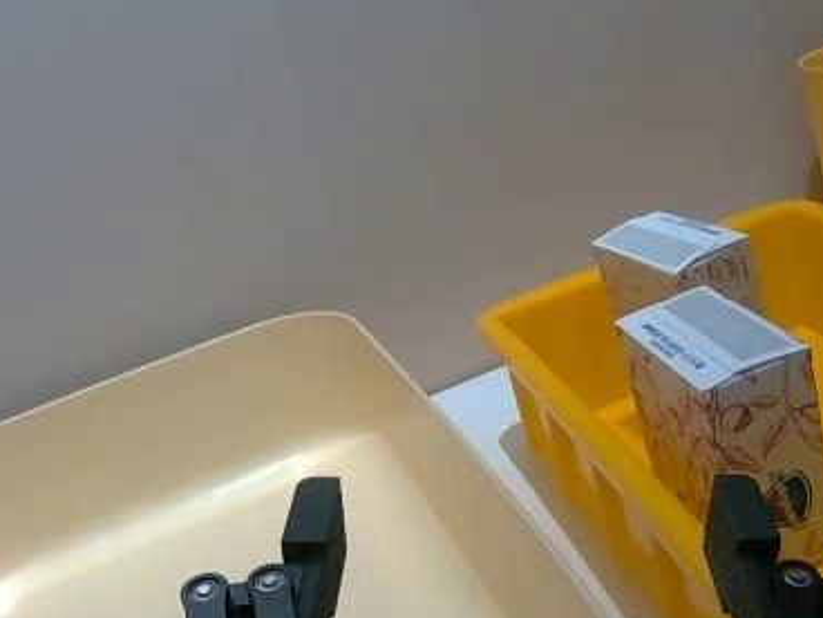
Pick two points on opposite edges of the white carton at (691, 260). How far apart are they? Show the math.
True size ≈ 6.4 cm
Edges: (599, 267), (751, 257)
Size in the image = √((751 − 599)² + (267 − 257)²) = 152 px
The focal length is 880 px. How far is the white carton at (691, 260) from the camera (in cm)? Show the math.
Distance from the camera = focal length × true size / size in the image = 880 × 6.4 / 152 = 37.1 cm
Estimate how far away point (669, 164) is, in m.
0.528
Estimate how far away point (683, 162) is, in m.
0.532
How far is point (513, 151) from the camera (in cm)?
48.9
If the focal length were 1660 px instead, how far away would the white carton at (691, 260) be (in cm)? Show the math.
Distance from the camera = focal length × true size / size in the image = 1660 × 6.4 / 152 = 69.9 cm
